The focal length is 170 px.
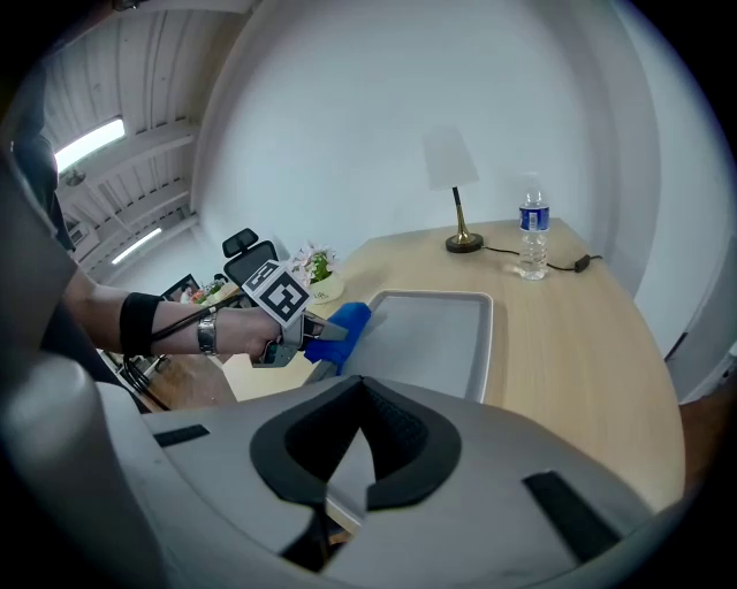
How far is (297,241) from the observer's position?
1.434 meters

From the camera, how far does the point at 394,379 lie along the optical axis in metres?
0.251

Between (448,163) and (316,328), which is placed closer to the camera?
(316,328)

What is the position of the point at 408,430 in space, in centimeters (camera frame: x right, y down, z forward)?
(1.9, 6.1, 6.3)

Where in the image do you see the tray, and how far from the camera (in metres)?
(433,335), 0.291 metres

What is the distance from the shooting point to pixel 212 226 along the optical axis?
96.06 inches

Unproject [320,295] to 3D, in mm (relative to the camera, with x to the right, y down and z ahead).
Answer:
(-144, 10, 551)

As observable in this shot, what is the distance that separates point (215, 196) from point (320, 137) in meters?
2.197

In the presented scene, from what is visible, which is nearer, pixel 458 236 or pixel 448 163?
pixel 448 163

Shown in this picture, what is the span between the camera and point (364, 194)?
915 millimetres

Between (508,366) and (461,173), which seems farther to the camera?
(461,173)

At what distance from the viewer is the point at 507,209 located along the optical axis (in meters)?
0.594

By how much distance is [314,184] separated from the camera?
3.393ft

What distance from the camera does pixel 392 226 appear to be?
94.1 centimetres

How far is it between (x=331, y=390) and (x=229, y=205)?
8.661 feet

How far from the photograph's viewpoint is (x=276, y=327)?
23.3 cm

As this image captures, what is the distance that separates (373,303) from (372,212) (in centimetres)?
72.4

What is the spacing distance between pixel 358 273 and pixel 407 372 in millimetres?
484

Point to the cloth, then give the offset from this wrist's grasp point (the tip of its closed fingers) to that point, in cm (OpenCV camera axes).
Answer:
[343,321], offset (-3.6, 0.6, 23.6)
